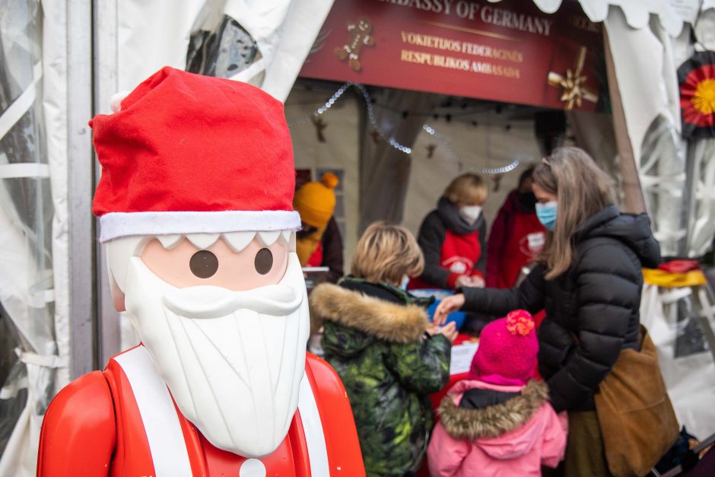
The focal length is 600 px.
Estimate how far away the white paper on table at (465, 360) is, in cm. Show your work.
Endpoints: (465, 342), (465, 372)
Real span ≈ 13.9 cm
Span in pixels = 372 - 342 = 30 px
Depth = focal length · real span / span in pixels = 600 · 13.9 / 30 = 278.0 cm
